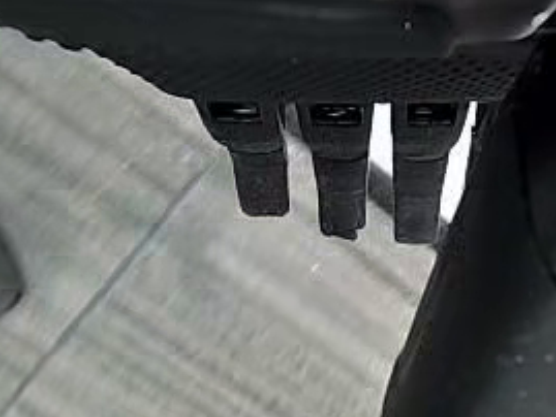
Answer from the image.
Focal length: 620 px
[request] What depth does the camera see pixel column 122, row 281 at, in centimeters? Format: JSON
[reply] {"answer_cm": 55.0}
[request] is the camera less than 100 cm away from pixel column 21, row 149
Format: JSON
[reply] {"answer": true}
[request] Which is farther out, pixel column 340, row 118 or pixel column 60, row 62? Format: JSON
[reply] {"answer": "pixel column 60, row 62"}
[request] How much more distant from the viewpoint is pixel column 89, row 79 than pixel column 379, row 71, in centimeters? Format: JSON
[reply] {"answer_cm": 48.3}
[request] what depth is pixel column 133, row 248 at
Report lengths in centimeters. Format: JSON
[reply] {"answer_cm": 55.3}
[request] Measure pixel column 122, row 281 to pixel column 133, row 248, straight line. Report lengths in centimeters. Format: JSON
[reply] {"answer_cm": 2.8}
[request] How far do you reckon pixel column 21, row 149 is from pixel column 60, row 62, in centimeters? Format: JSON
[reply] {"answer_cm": 7.8}
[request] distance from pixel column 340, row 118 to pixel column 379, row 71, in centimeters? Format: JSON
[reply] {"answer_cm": 3.9}
